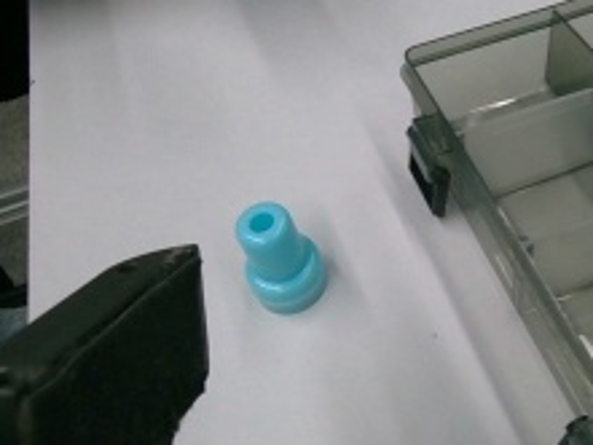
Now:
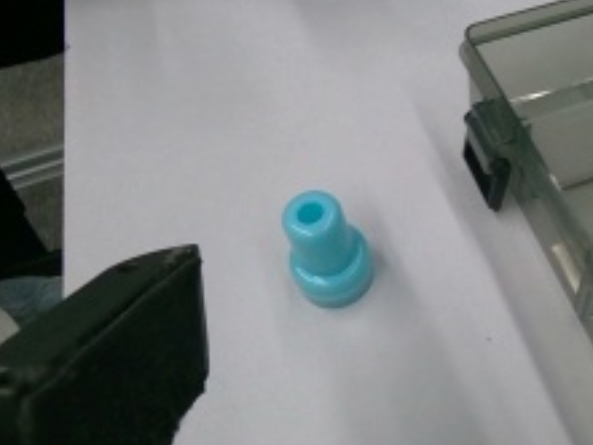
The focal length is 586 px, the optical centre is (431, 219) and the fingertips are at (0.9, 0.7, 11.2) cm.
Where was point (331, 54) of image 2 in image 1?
[286, 79]
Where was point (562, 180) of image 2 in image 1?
[498, 186]
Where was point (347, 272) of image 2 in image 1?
[299, 278]
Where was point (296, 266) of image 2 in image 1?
[251, 275]
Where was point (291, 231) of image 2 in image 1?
[244, 241]
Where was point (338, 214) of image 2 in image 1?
[288, 223]
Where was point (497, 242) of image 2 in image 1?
[442, 246]
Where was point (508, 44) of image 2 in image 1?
[444, 64]
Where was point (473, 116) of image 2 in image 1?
[414, 130]
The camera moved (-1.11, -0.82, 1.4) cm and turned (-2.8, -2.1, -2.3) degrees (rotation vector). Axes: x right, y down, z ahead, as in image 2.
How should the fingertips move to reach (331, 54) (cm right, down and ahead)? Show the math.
Match in image 1: (286, 79)
Lens distortion: small
Corrected for the turn = (286, 79) rotated by (2.8, 2.1, 2.3) degrees = (313, 44)
Shift in x = 313 - 331 = -18 px
Pixels from centre = 313 - 431 = -118 px
Depth = (focal length * move right - pixels from centre * move ahead) / shift = (586 * (-1.11) - (-118) * 1.4) / (-18) = (-650.46 - (-165.2)) / (-18) = -485.26 / (-18) = 27.0 cm
Right of the camera = (x - centre x) * depth / focal length = (331 - 431) * 27.0 / 586 = -4.6 cm
Down from the camera = (y - centre y) * depth / focal length = (54 - 219) * 27.0 / 586 = -7.6 cm
From the fingertips = (right, down, depth) - fingertips = (-4.6, -7.6, 27.0) - (0.9, 0.7, 11.2) = (-5.5, -8.3, 15.8) cm
Would closing now pinch that exact spot? no
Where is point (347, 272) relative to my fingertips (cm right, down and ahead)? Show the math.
Match in image 1: (299, 278)
Lens distortion: small
Corrected for the turn = (299, 278) rotated by (2.8, 2.1, 2.3) degrees = (320, 244)
Shift in y = 244 - 272 = -28 px
Pixels from centre = 244 - 219 = 25 px
Depth = (focal length * move down - pixels from centre * move ahead) / shift = (586 * (-0.82) - 25 * 1.4) / (-28) = (-480.52 - 35) / (-28) = -515.52 / (-28) = 18.4 cm
Right of the camera = (x - centre x) * depth / focal length = (347 - 431) * 18.4 / 586 = -2.6 cm
Down from the camera = (y - centre y) * depth / focal length = (272 - 219) * 18.4 / 586 = 1.7 cm
From the fingertips = (right, down, depth) - fingertips = (-2.6, 1.7, 18.4) - (0.9, 0.7, 11.2) = (-3.5, 1.0, 7.2) cm
Would closing now pinch that exact spot? no
